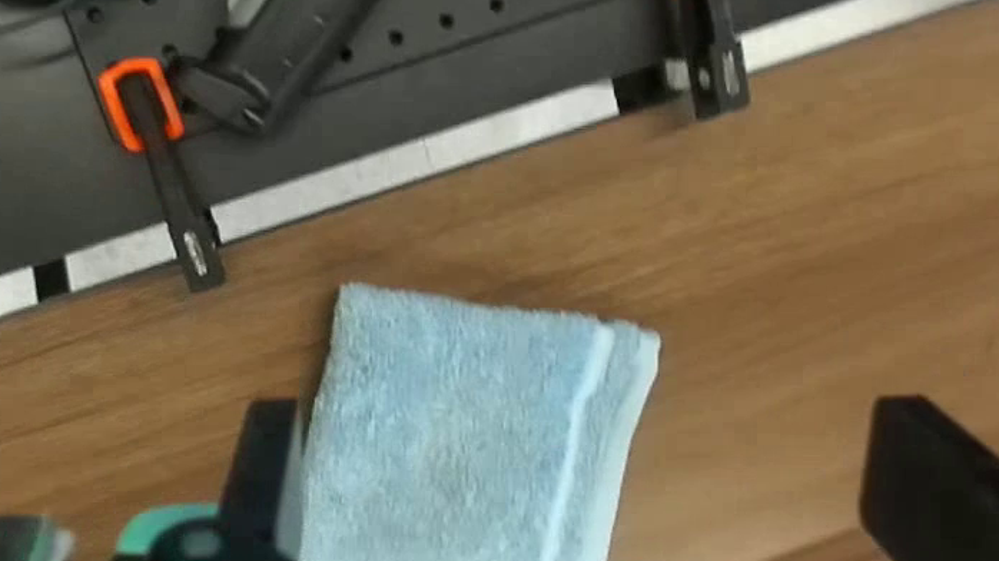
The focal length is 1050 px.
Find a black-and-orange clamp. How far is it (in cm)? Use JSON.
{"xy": [143, 106], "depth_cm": 47.1}
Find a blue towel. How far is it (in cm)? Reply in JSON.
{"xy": [480, 399], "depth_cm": 54.1}
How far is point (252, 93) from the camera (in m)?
0.439
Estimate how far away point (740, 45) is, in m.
0.509
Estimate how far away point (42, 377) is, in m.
0.509
